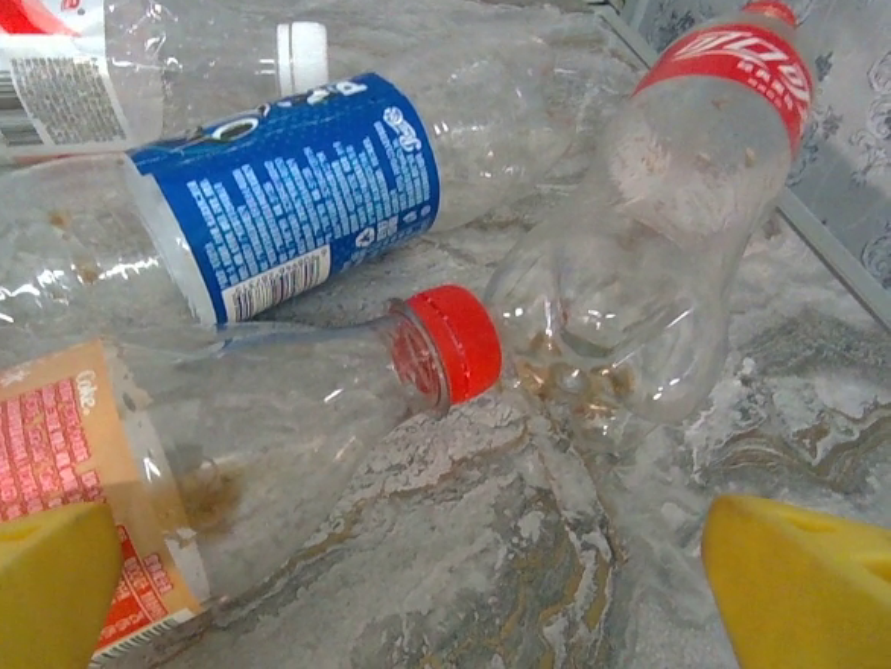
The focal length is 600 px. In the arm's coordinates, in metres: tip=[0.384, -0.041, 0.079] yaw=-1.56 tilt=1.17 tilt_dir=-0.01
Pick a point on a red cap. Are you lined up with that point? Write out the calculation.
Red cap: at (466, 344)
Where the gripper would land, going straight down: (398, 630)
Offset right in the picture ≈ 0.015 m
Offset up in the picture ≈ 0.052 m
Picture right, in the arm's axes = (cos(yaw), sin(yaw)) = (cos(-1.56), sin(-1.56)) = (0.011, -1.000)
Picture up, in the arm's axes = (-sin(yaw), cos(yaw)) = (1.000, 0.011)
Move = offset right × picture right + offset up × picture up = 0.015 × (0.011, -1.000) + 0.052 × (1.000, 0.011) = (0.052, -0.014) m
New position = tip + move = (0.384, -0.041) + (0.052, -0.014) = (0.436, -0.055) m
Distance to move = √(0.052² + (-0.014)²) = 0.054 m
Lined up (within 0.02 m)? 0.054 ≥ 0.02, so no
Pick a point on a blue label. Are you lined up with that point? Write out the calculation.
Blue label: at (291, 190)
Where the gripper would land, going straight down: (398, 630)
Offset right in the picture ≈ -0.031 m
Offset up in the picture ≈ 0.094 m
Picture right, in the arm's axes = (cos(yaw), sin(yaw)) = (cos(-1.56), sin(-1.56)) = (0.011, -1.000)
Picture up, in the arm's axes = (-sin(yaw), cos(yaw)) = (1.000, 0.011)
Move = offset right × picture right + offset up × picture up = -0.031 × (0.011, -1.000) + 0.094 × (1.000, 0.011) = (0.094, 0.032) m
New position = tip + move = (0.384, -0.041) + (0.094, 0.032) = (0.478, -0.009) m
Distance to move = √(0.094² + 0.032²) = 0.099 m
Lined up (within 0.02 m)? 0.099 ≥ 0.02, so no
